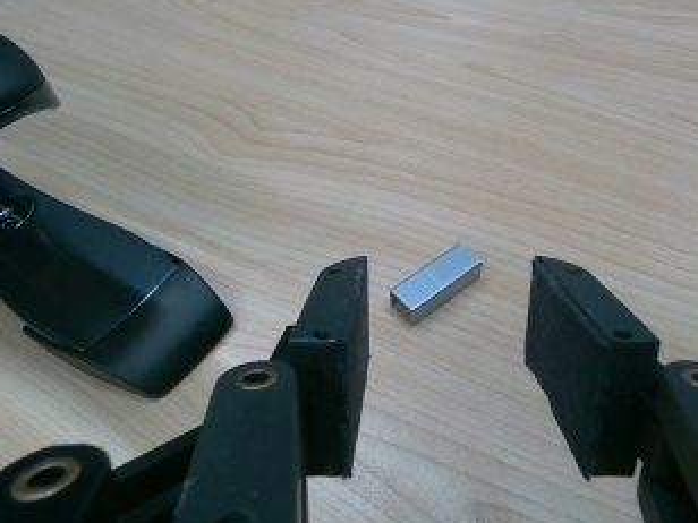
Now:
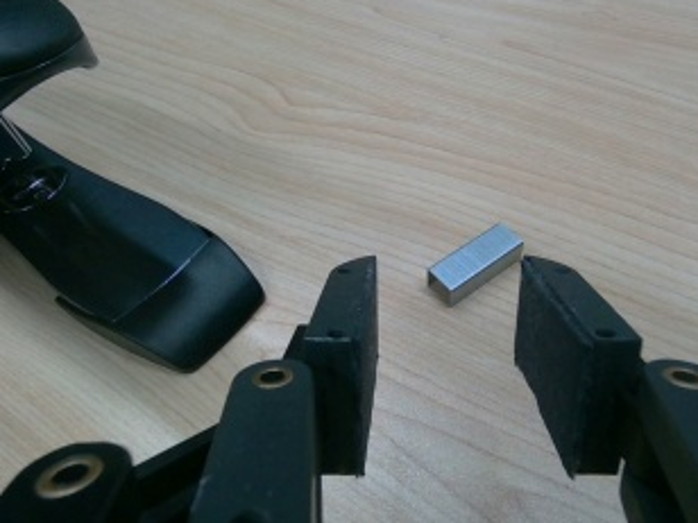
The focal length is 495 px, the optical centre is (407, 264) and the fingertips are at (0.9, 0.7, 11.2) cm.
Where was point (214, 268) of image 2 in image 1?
[181, 294]
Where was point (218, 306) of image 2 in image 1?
[186, 331]
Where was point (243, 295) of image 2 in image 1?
[211, 320]
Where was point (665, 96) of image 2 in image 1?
[619, 116]
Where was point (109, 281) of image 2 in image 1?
[77, 310]
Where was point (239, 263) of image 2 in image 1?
[206, 288]
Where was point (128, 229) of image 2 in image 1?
[95, 257]
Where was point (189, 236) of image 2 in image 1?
[157, 263]
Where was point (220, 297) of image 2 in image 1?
[188, 322]
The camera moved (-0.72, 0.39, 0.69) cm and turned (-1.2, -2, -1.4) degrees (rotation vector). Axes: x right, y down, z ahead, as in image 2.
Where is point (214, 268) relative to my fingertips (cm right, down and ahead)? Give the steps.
Match in image 1: (181, 294)
Lens distortion: small
Corrected for the turn = (181, 294) rotated by (1.2, 2, 1.4) degrees = (201, 278)
Disparity in x = 201 - 214 = -13 px
Pixels from centre = 201 - 407 = -206 px
Depth = (focal length * move right - pixels from centre * move ahead) / disparity = (495 * (-0.72) - (-206) * 0.69) / (-13) = (-356.4 - (-142.14)) / (-13) = -214.26 / (-13) = 16.5 cm
Right of the camera = (x - centre x) * depth / focal length = (214 - 407) * 16.5 / 495 = -6.4 cm
Down from the camera = (y - centre y) * depth / focal length = (268 - 264) * 16.5 / 495 = 0.1 cm
Offset = (right, down, depth) - fingertips = (-6.4, 0.1, 16.5) - (0.9, 0.7, 11.2) = (-7.3, -0.6, 5.3) cm
Between the fingers? no
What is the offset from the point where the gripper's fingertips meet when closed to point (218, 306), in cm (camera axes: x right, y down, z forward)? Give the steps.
Match in image 1: (186, 331)
Lens distortion: small, but the parallax is too slight for a reliable depth
Depth: about 16.5 cm
Right of the camera = (x - centre x) * depth / focal length = (218 - 407) * 16.5 / 495 = -6.3 cm
Down from the camera = (y - centre y) * depth / focal length = (306 - 264) * 16.5 / 495 = 1.4 cm
Offset = (right, down, depth) - fingertips = (-6.3, 1.4, 16.5) - (0.9, 0.7, 11.2) = (-7.2, 0.7, 5.3) cm
Between the fingers? no
